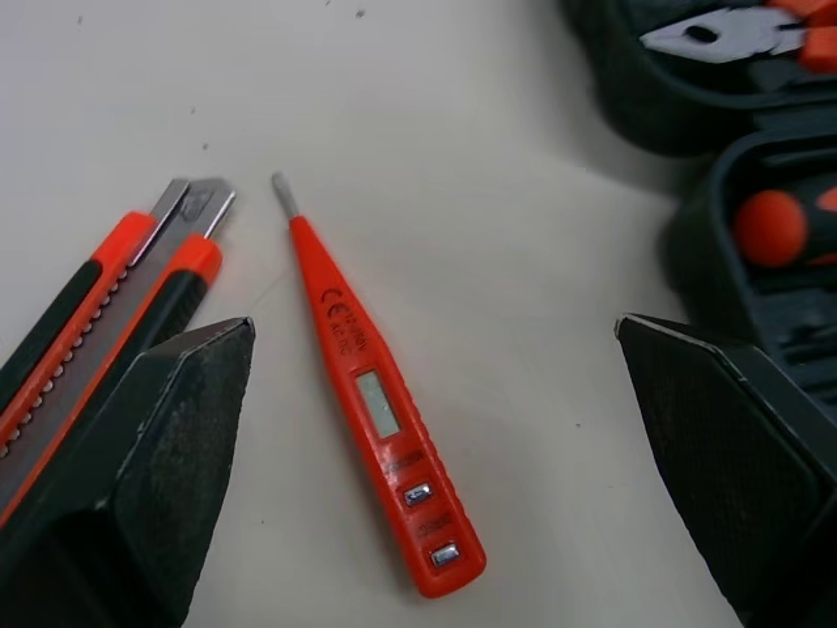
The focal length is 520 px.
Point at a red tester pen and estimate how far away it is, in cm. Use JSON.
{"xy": [373, 407], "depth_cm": 13.5}
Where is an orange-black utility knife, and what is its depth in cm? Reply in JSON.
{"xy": [118, 295], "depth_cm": 15.0}
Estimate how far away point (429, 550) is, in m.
0.121
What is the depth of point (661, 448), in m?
0.084
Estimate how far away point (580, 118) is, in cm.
17.8
